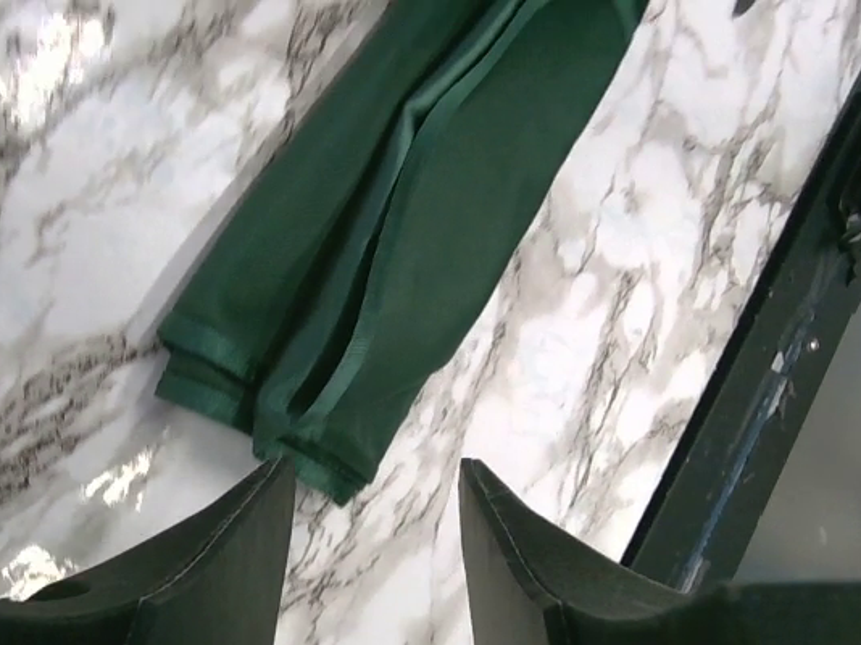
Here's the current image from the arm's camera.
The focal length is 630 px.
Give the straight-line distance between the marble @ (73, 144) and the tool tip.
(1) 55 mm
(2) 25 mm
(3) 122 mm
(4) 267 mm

3

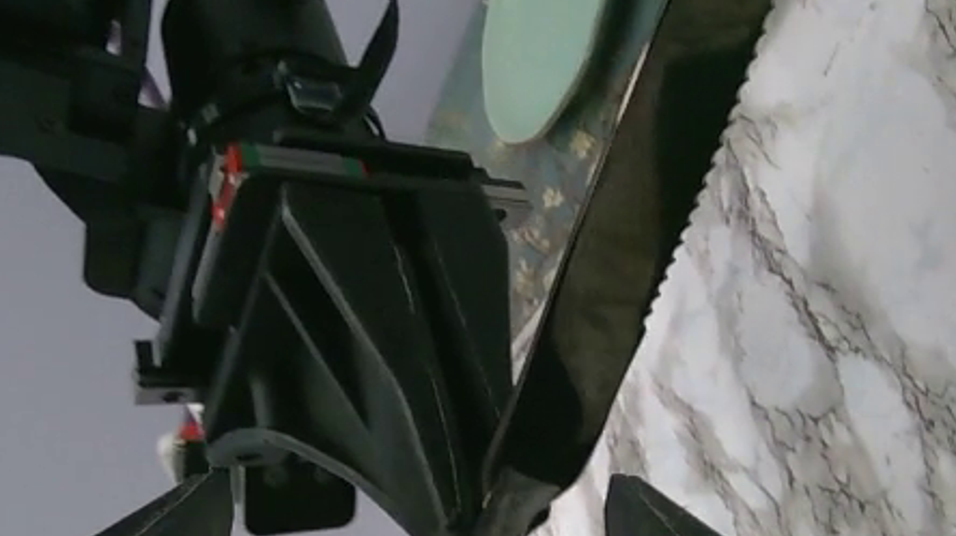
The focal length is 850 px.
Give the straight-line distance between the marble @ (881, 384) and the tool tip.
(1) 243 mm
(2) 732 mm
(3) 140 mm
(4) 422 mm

1

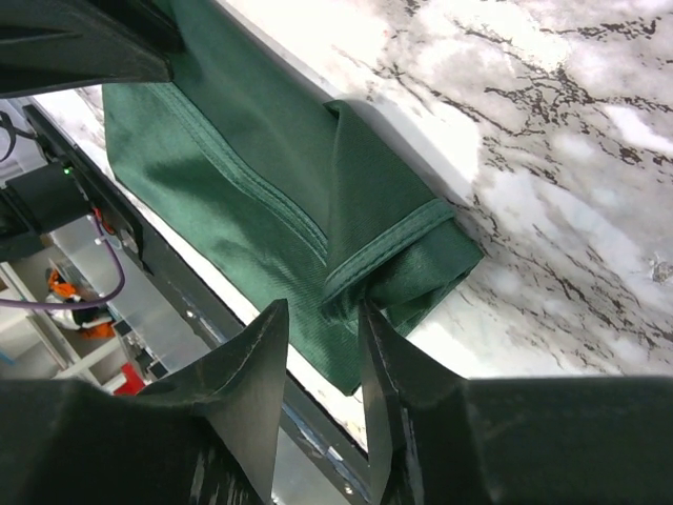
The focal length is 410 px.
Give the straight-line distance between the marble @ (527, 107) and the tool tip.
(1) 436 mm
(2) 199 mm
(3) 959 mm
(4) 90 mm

4

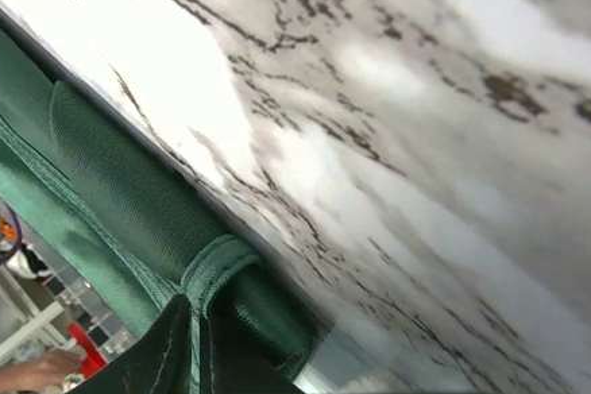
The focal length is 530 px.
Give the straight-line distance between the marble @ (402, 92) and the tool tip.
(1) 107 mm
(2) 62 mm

1

